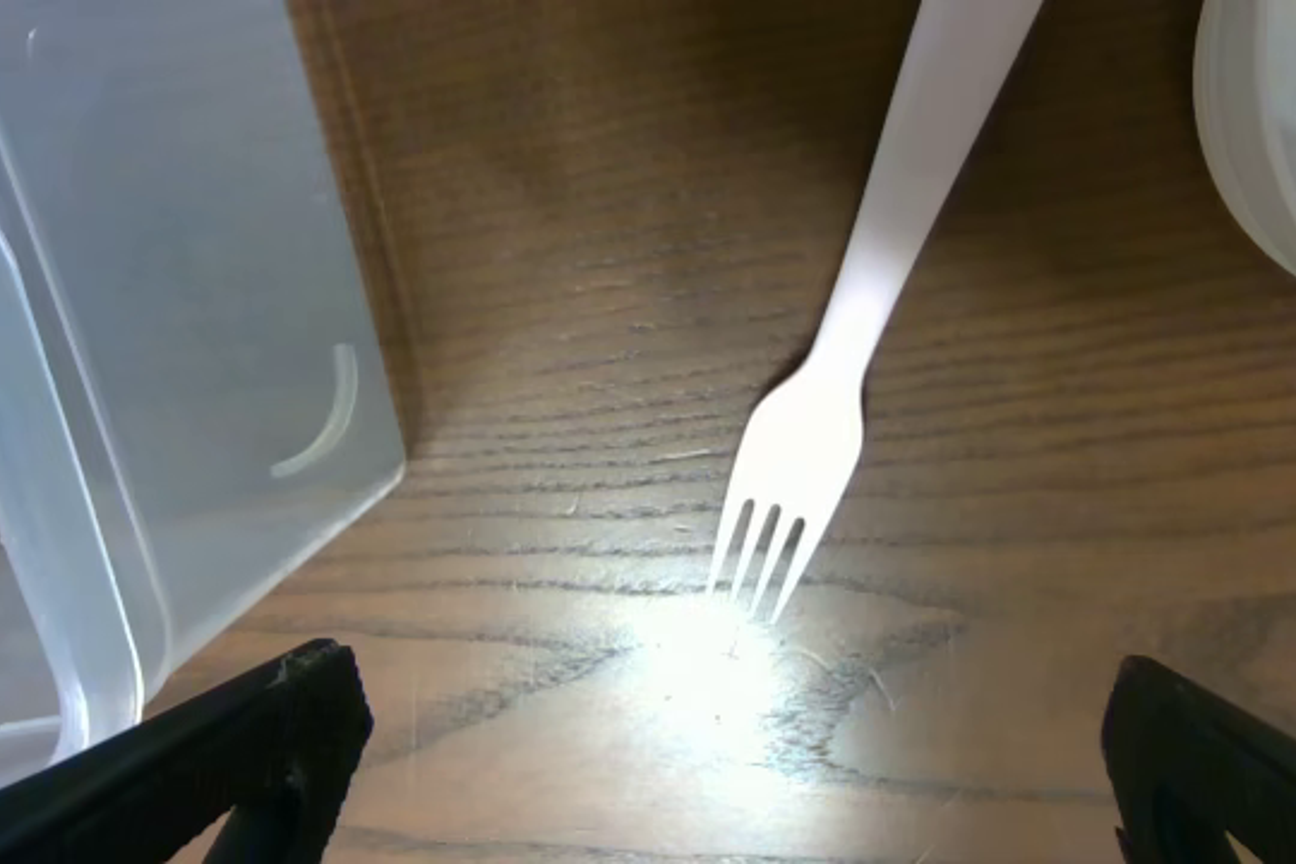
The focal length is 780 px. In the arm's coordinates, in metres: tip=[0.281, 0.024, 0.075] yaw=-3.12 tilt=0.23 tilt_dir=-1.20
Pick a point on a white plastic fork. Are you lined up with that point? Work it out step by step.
White plastic fork: at (795, 459)
Where the gripper would land: (754, 502)
Offset right in the picture ≈ 0.009 m
Offset up in the picture ≈ 0.011 m
Picture right, in the arm's axes = (cos(yaw), sin(yaw)) = (cos(-3.12), sin(-3.12)) = (-1.000, -0.022)
Picture up, in the arm's axes = (-sin(yaw), cos(yaw)) = (0.022, -1.000)
Move = offset right * picture right + offset up * picture up = 0.009 * (-1.000, -0.022) + 0.011 * (0.022, -1.000) = (-0.009, -0.011) m
Goal = tip + move = (0.281, 0.024) + (-0.009, -0.011) = (0.272, 0.013) m
Length of the move = sqrt((-0.009)^2 + (-0.011)^2) = 0.014 m
Lined up (within 0.02 m)? 0.014 < 0.02, so yes
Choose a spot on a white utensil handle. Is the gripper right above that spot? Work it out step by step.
White utensil handle: at (939, 80)
Where the gripper would land: (754, 502)
Offset right in the picture ≈ 0.036 m
Offset up in the picture ≈ 0.088 m
Picture right, in the arm's axes = (cos(yaw), sin(yaw)) = (cos(-3.12), sin(-3.12)) = (-1.000, -0.022)
Picture up, in the arm's axes = (-sin(yaw), cos(yaw)) = (0.022, -1.000)
Move = offset right * picture right + offset up * picture up = 0.036 * (-1.000, -0.022) + 0.088 * (0.022, -1.000) = (-0.034, -0.089) m
Goal = tip + move = (0.281, 0.024) + (-0.034, -0.089) = (0.247, -0.065) m
Length of the move = sqrt((-0.034)^2 + (-0.089)^2) = 0.095 m
Lined up (within 0.02 m)? 0.095 >= 0.02, so no
